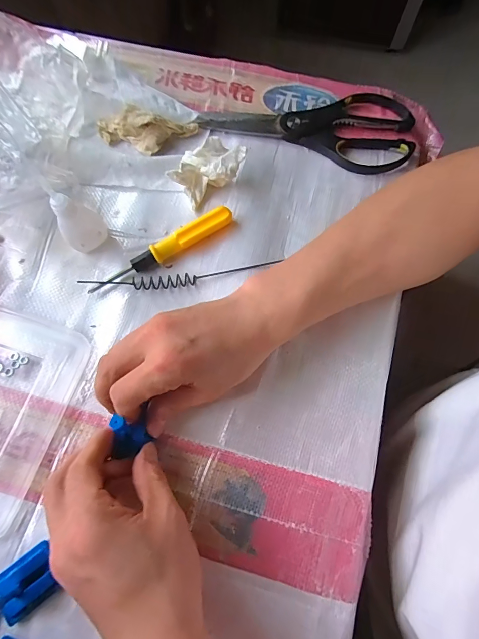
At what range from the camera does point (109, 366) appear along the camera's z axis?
24.2 centimetres

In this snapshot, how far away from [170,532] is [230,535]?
0.066 meters

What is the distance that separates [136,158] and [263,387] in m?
0.256

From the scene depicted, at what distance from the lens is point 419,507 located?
27.7cm

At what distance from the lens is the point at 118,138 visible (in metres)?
0.361

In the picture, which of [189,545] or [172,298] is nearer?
[189,545]

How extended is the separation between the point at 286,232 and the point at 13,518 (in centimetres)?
32.7

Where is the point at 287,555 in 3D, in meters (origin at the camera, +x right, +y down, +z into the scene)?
(0.034, 0.170, 0.254)

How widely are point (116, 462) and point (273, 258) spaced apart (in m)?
0.215

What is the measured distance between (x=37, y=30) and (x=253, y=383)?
1.587 ft

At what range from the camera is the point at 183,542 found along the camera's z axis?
0.702ft

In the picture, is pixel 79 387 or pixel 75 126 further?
pixel 75 126

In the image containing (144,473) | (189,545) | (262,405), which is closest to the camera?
(189,545)

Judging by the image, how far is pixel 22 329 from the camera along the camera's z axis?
30.5 centimetres

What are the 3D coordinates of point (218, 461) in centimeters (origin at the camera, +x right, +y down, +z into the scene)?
(-1.7, 11.1, 27.5)

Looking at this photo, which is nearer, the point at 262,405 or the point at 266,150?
the point at 262,405

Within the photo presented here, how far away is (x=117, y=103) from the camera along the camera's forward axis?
35.6cm

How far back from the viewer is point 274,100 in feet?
1.255

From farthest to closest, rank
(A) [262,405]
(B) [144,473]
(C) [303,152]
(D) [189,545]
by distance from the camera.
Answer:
(C) [303,152] → (A) [262,405] → (B) [144,473] → (D) [189,545]

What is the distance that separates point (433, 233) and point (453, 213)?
0.019 meters

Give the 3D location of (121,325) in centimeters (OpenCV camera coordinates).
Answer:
(-10.4, 0.5, 30.9)

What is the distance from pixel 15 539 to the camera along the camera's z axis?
0.263 meters

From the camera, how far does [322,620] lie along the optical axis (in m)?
0.241
